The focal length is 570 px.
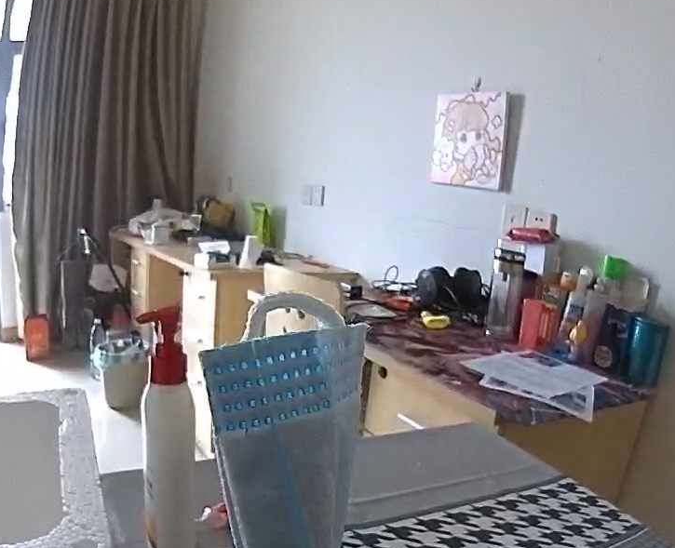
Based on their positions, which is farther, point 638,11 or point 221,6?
point 221,6

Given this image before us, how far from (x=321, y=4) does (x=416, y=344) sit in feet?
6.186

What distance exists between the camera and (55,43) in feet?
10.577

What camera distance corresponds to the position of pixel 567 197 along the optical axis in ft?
4.619

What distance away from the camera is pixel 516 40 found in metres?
1.533

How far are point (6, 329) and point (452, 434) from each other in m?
3.525

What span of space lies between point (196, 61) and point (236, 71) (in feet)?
2.270

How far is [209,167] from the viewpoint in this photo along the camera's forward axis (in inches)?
140.39

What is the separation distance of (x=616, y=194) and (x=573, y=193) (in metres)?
0.133

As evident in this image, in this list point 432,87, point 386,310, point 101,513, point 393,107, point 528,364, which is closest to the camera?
point 101,513

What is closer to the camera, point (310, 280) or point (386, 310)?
point (310, 280)

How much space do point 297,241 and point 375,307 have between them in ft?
3.939

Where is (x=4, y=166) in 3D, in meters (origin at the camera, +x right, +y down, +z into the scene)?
(-2.127, -0.853, 3.307)

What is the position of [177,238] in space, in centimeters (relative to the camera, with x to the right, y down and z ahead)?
(-80.8, -20.4, 287.8)

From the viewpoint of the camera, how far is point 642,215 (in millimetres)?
1217

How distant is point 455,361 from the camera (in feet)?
3.531

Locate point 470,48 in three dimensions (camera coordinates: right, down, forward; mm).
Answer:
(415, -733, 1690)

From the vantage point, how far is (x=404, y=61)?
6.425ft

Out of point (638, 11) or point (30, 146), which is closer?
point (638, 11)

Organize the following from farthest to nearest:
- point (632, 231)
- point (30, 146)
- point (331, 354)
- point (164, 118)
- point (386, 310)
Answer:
1. point (164, 118)
2. point (30, 146)
3. point (386, 310)
4. point (632, 231)
5. point (331, 354)

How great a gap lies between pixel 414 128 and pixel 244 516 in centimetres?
194.2

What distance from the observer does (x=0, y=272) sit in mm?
3361

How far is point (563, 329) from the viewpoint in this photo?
50.19 inches
